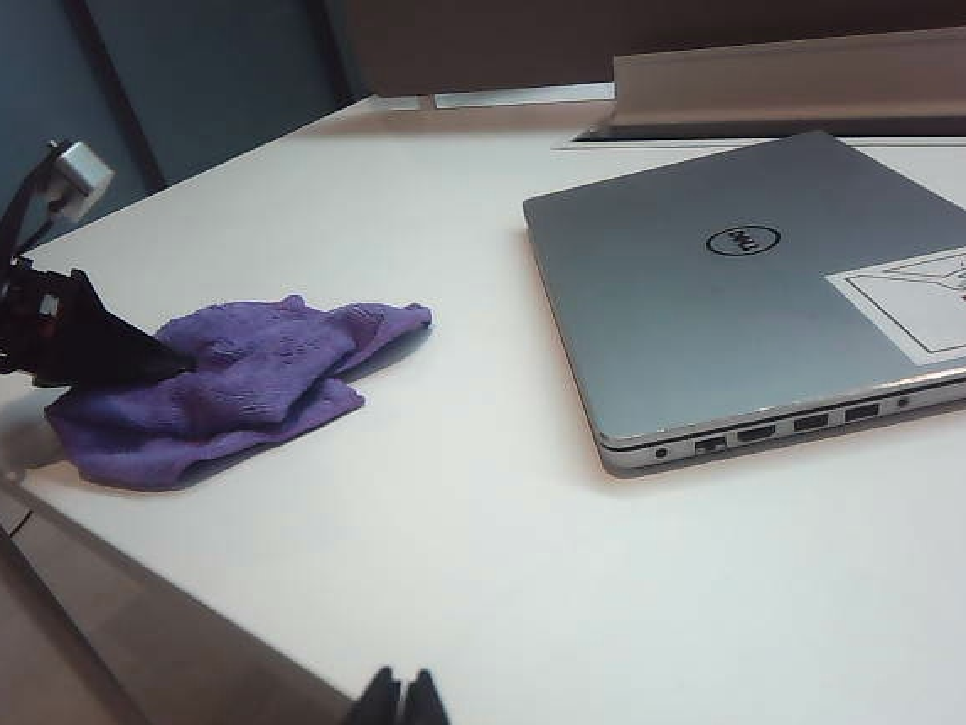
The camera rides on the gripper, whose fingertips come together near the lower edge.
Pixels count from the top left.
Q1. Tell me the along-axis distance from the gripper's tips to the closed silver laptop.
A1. Approximately 321 mm.

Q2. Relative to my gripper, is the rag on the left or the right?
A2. Left, I think.

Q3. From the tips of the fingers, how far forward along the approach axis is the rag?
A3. 292 mm or so.

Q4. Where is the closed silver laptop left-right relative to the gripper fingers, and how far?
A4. Looks like 149 mm to the right.

